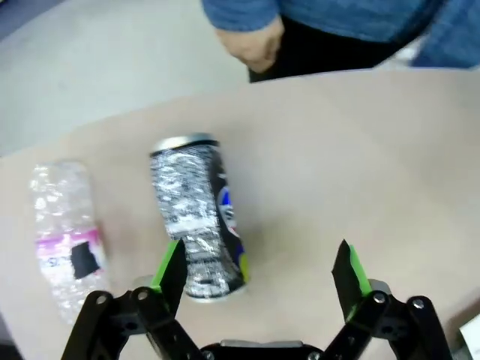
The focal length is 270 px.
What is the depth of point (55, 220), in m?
0.175
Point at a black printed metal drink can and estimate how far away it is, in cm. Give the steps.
Location: (189, 178)
Edge pixels: (179, 136), (218, 299)
Size in pixels = √((218 − 179)² + (299 − 136)²) = 168 px
Actual size ≈ 11.2 cm
Depth = focal length × actual size ÷ size in pixels = 270 × 11.2 ÷ 168 = 18.0 cm
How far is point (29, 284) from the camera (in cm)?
22.0
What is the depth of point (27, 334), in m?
0.221
